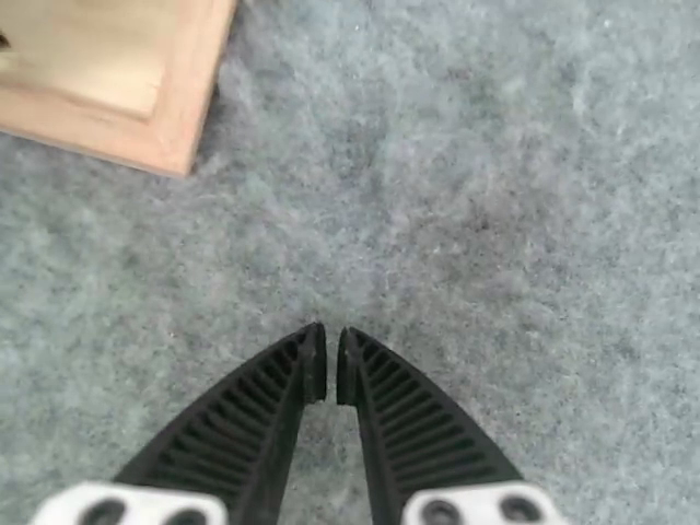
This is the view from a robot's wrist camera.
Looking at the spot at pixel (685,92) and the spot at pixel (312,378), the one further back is the spot at pixel (685,92).
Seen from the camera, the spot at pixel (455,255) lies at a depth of one hundred forty-six millimetres.
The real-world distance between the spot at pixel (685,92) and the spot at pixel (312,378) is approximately one hundred fifty-seven millimetres.
